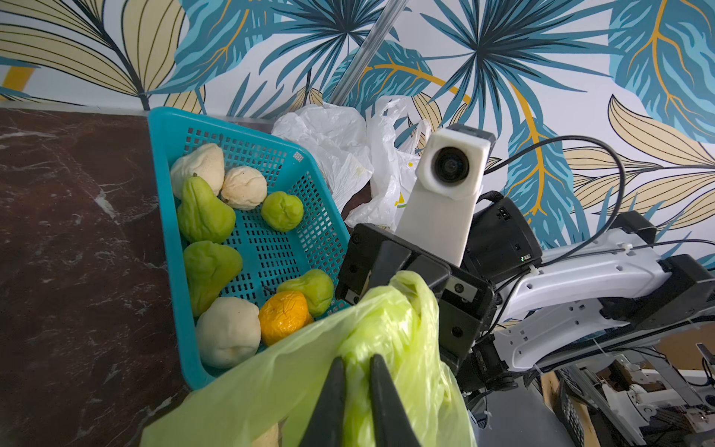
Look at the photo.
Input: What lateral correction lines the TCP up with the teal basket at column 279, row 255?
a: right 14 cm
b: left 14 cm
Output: b
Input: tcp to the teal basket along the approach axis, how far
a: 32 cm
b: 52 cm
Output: a
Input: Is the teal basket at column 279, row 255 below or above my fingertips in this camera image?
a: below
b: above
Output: b
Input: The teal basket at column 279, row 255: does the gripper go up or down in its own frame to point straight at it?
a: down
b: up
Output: a
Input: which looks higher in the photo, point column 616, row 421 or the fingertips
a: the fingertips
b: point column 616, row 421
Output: a
